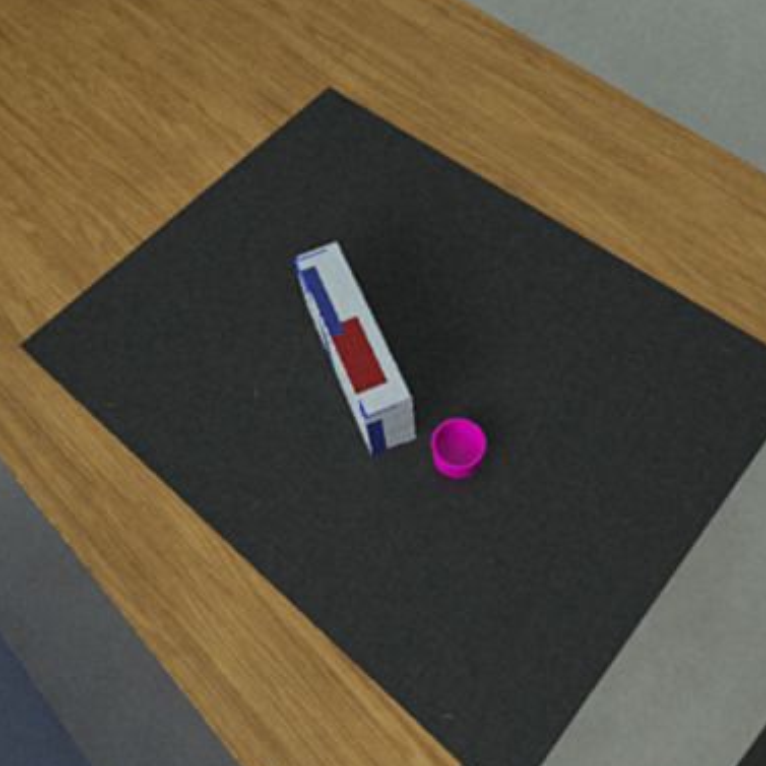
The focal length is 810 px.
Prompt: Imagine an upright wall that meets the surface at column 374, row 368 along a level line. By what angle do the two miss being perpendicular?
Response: Roughly 0°.

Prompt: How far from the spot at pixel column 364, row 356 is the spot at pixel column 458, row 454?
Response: Roughly 4 inches.

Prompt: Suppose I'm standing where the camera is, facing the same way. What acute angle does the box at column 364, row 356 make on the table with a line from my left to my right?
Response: Roughly 68°.

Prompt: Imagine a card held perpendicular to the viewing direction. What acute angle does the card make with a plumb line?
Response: Roughly 63°.

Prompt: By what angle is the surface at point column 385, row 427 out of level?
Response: Roughly 90°.

